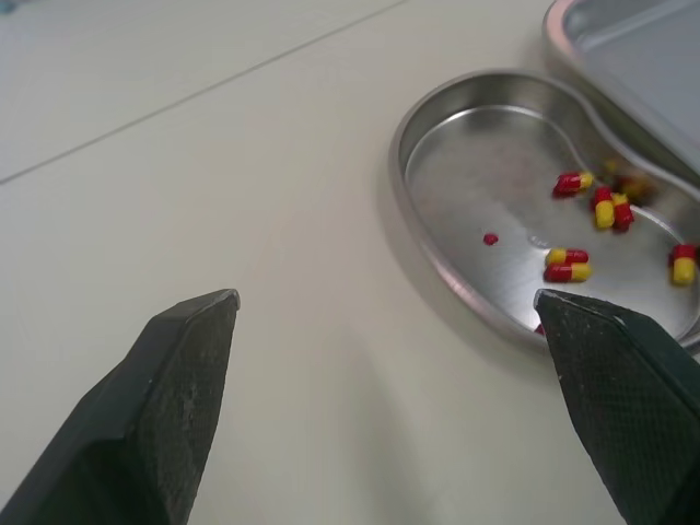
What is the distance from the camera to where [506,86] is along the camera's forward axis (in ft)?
0.803

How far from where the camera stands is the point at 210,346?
0.268 feet

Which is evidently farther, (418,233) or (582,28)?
(582,28)

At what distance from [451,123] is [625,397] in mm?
212

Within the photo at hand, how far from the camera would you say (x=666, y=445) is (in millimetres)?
61

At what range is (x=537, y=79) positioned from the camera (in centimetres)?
24.0

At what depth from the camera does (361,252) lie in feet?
0.742

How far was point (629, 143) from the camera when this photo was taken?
21.7cm

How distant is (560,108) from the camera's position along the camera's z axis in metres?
0.239

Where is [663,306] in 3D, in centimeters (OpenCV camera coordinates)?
(13.7, 2.0, 19.1)

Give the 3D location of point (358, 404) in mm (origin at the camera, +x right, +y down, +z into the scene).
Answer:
(0, 62, 185)

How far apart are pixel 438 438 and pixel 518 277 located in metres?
0.086

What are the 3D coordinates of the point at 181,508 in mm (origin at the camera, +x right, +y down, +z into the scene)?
(-28, 38, 65)

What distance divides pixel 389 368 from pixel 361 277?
0.162 ft

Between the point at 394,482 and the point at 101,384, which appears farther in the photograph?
the point at 394,482

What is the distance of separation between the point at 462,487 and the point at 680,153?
0.178 metres

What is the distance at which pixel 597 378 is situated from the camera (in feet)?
0.253

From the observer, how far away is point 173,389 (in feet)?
0.210

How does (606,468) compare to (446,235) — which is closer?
(606,468)

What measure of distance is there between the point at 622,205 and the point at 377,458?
165mm

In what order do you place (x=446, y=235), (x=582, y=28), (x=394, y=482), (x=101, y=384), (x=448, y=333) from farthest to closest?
(x=582, y=28), (x=446, y=235), (x=448, y=333), (x=394, y=482), (x=101, y=384)

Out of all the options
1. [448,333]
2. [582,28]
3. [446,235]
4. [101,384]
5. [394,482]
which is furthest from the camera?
[582,28]

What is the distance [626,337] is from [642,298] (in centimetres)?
15.1
